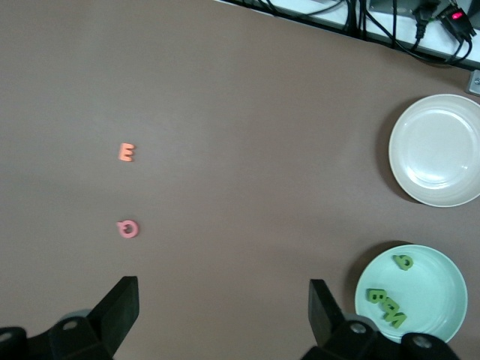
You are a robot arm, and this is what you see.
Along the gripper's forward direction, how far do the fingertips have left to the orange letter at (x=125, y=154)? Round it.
37 centimeters.
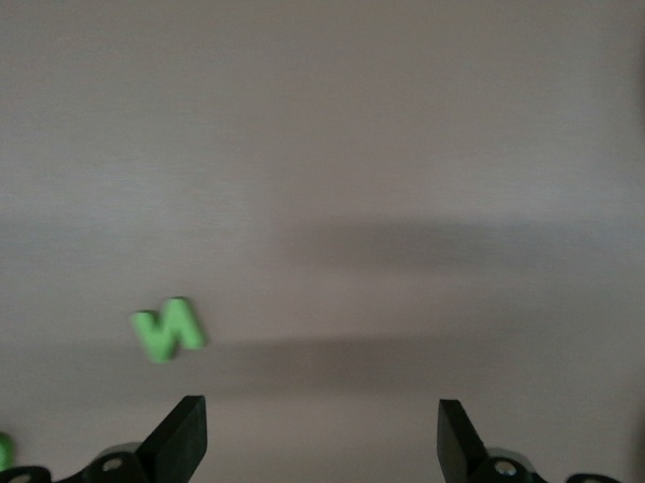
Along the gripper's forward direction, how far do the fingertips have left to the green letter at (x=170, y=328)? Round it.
8 centimeters.
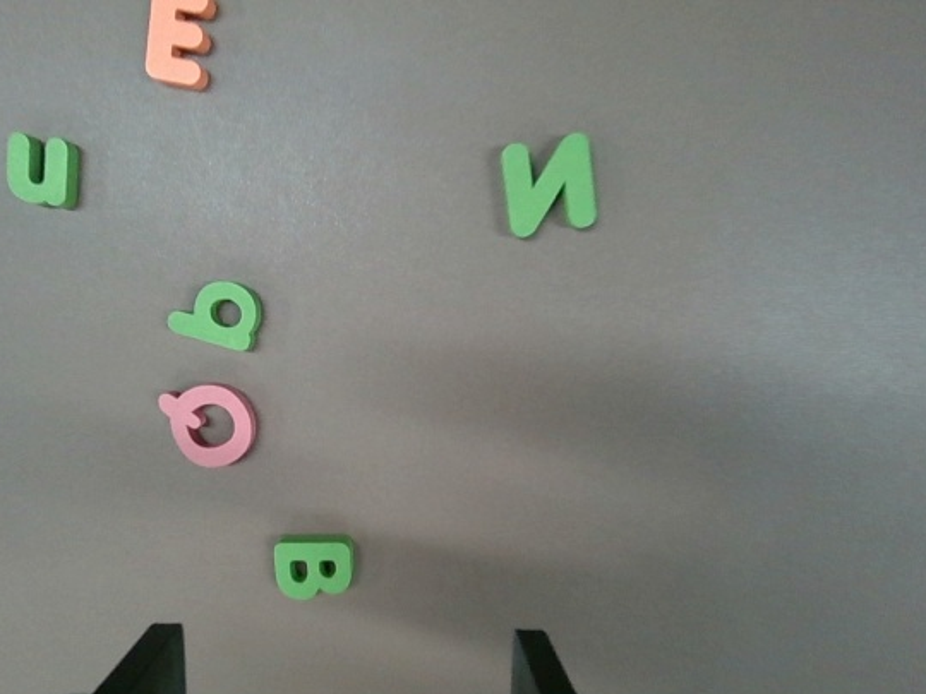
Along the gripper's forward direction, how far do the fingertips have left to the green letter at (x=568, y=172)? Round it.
8 centimeters.
